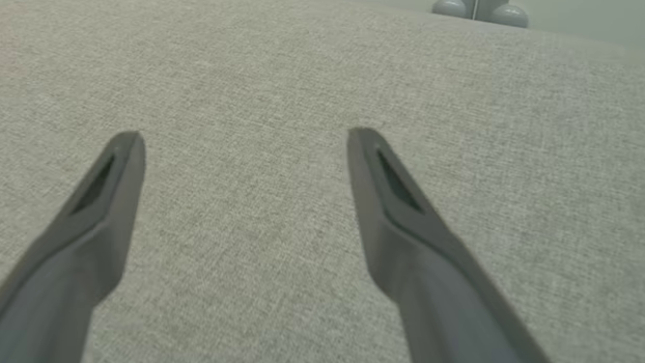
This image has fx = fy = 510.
Between pixel <103, 280> and pixel <204, 241>, the lens is nearest to pixel <103, 280>.
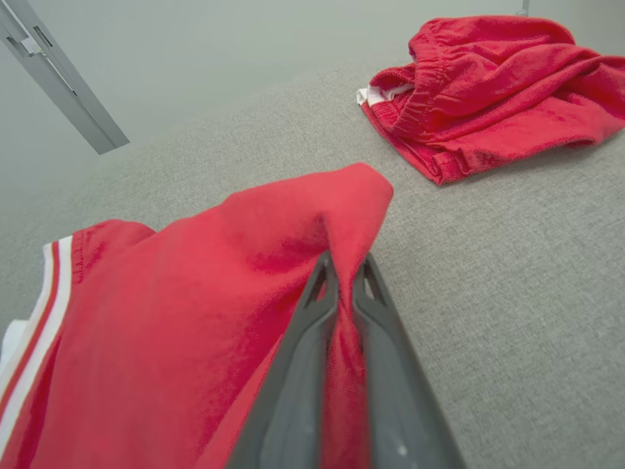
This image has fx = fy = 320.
Between pixel <237, 57> and pixel <36, 283>, the lens is nearest to pixel <36, 283>.
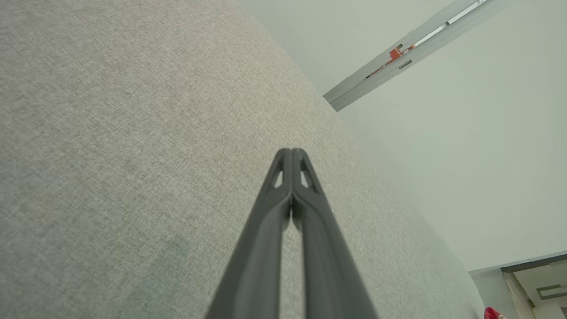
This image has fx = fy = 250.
Between pixel <452, 157> and pixel <209, 181>, the lens is nearest to pixel <209, 181>.
